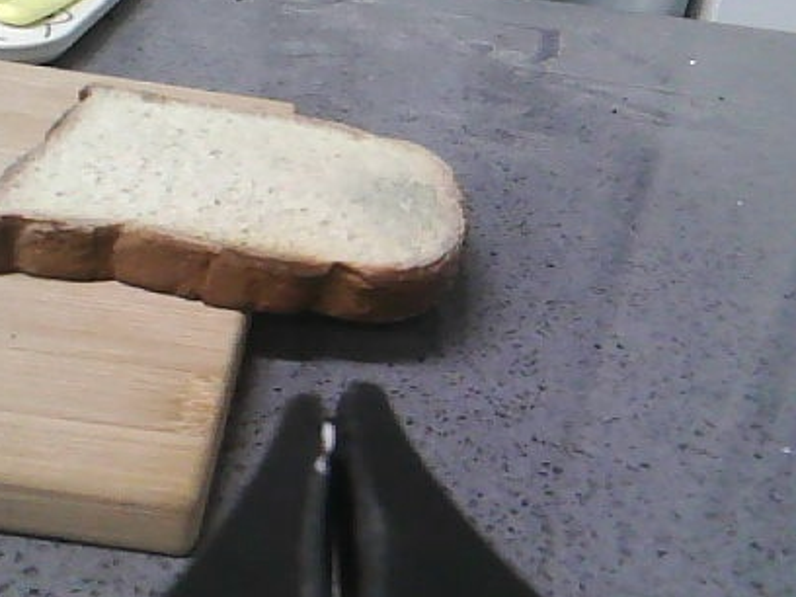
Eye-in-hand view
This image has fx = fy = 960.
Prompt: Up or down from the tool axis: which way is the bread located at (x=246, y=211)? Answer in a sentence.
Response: For pointing at the bread located at (x=246, y=211), the required vertical shift in the gripper's own frame is down.

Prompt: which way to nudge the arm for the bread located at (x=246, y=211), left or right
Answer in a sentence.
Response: To grasp the bread located at (x=246, y=211), the jaws have to slide left.

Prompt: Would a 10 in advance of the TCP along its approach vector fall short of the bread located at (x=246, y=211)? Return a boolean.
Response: false

